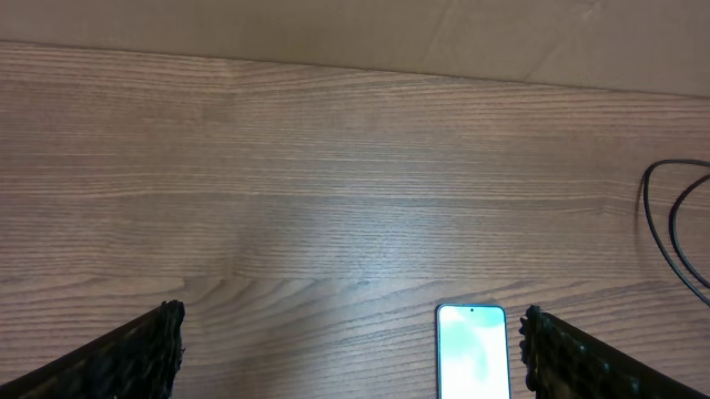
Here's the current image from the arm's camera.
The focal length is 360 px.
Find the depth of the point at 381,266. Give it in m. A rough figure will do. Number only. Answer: 0.39
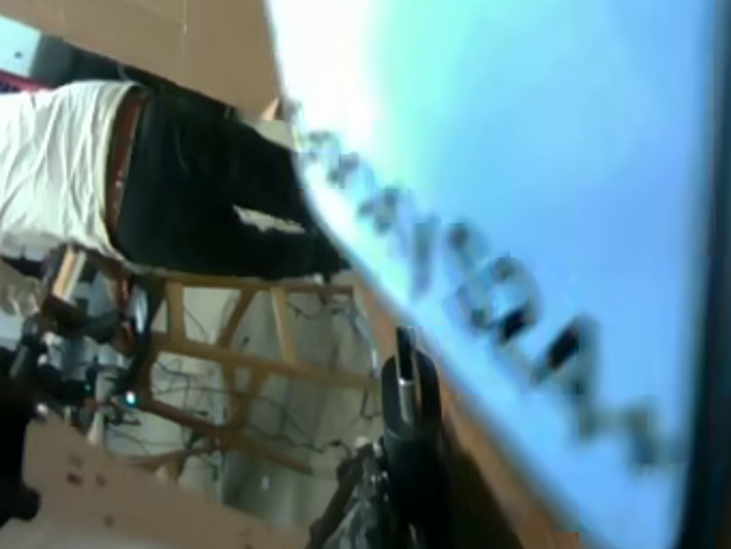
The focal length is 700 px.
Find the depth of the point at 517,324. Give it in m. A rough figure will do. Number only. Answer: 0.05
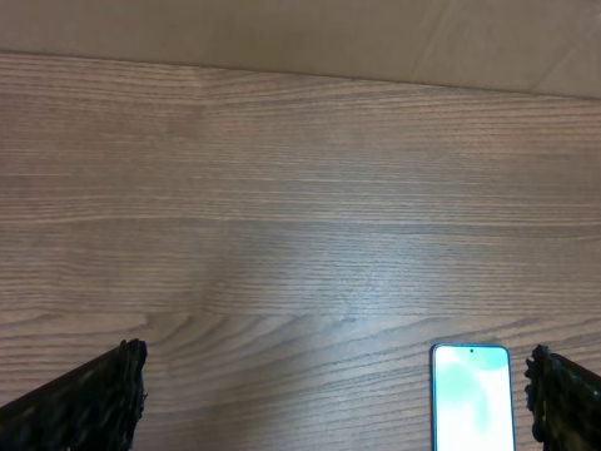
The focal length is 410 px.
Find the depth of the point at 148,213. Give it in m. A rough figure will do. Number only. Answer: 0.40
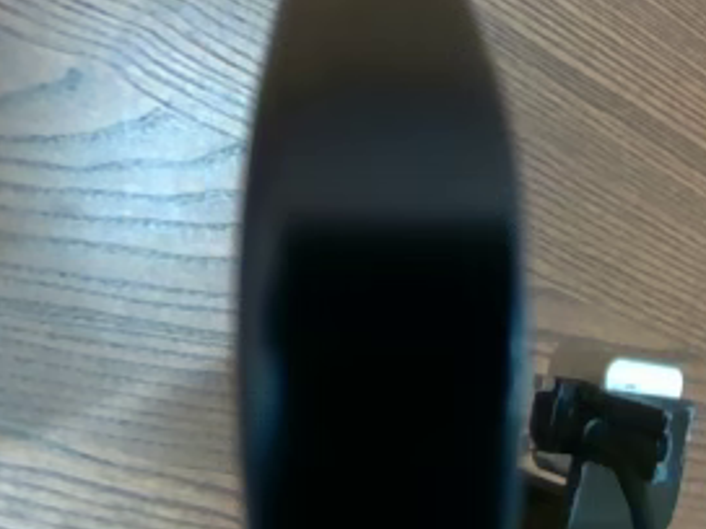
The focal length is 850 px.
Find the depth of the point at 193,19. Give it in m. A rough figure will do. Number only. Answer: 0.29
